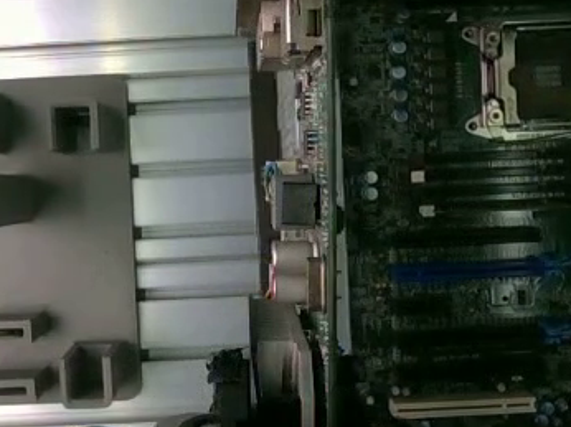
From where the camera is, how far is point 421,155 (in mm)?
394

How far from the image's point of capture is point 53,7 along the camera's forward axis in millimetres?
402

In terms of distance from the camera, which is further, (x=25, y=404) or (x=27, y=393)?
(x=25, y=404)

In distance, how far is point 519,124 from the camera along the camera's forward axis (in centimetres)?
39.7

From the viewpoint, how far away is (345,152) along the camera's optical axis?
0.396 metres

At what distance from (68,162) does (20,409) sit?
6.49 inches

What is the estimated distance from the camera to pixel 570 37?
397 millimetres

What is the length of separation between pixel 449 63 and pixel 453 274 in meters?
0.128

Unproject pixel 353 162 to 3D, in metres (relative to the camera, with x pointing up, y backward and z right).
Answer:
(0.031, -0.396, 0.041)

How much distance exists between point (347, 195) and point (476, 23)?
130mm

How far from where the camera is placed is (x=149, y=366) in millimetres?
419

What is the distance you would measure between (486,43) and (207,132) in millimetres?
179

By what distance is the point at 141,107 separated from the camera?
0.408m

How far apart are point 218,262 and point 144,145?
89 millimetres

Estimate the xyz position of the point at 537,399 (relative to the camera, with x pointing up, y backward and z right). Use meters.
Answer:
(-0.114, -0.410, 0.154)

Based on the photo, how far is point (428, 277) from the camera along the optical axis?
40.2 cm

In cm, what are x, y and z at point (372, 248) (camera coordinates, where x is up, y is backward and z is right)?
(-2.1, -40.1, 5.2)

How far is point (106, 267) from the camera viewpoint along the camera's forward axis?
409 millimetres

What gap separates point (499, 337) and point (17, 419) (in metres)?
0.311
